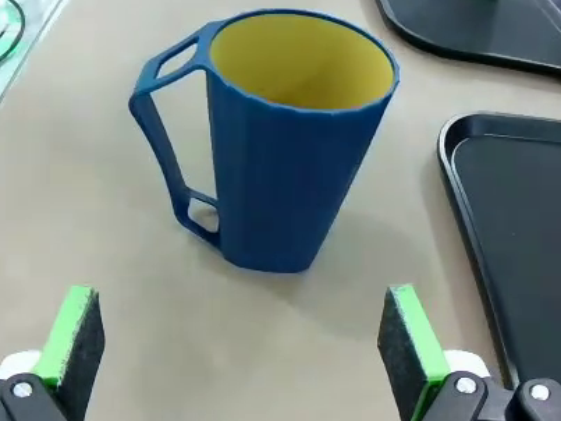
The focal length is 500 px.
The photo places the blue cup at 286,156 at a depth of 18.7 cm.
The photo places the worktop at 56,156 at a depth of 30.5 cm.
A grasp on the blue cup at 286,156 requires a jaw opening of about 10.0 cm.
